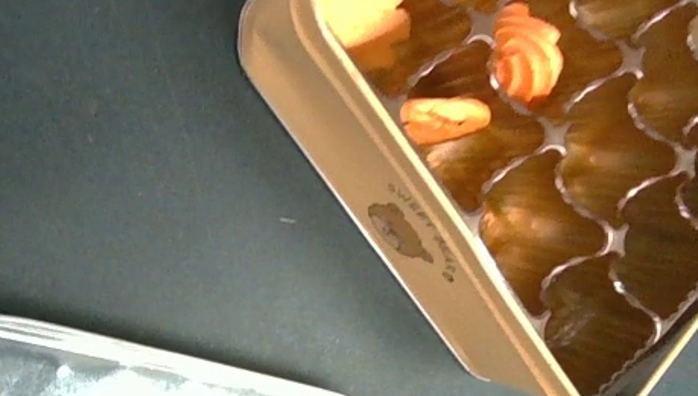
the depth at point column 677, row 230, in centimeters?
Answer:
About 26.8 centimeters.
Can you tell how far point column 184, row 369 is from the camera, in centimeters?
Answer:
Roughly 21.1 centimeters.
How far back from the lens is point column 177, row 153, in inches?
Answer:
The depth is 8.5 inches.
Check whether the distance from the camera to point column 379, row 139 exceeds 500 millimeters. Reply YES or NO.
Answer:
NO
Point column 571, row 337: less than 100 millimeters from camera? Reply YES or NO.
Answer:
NO
